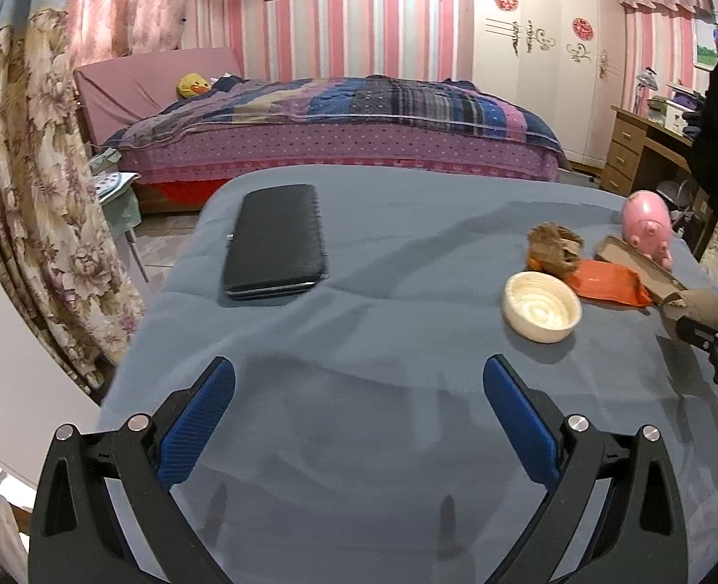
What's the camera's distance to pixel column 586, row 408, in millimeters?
140 millimeters.
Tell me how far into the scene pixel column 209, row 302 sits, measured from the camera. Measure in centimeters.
21.0 centimeters.
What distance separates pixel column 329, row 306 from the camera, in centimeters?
19.7 centimeters.
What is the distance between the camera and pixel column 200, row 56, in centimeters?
174.5 centimeters.
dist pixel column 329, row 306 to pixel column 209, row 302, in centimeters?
9.4 centimeters.
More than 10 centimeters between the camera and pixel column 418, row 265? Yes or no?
Yes.
